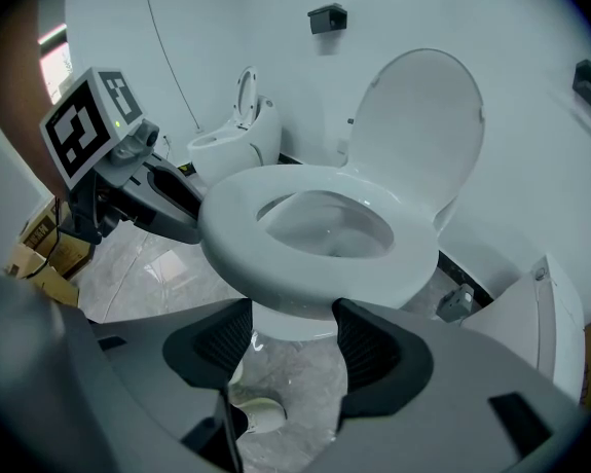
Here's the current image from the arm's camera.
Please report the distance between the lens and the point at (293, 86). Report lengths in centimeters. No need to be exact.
81 cm.

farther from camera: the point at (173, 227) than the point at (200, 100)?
no

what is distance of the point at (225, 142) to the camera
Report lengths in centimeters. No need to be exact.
About 76 cm from the camera.

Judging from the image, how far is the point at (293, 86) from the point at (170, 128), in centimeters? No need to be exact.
About 119 cm apart.

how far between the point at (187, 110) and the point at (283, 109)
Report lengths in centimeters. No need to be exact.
The distance is about 92 cm.

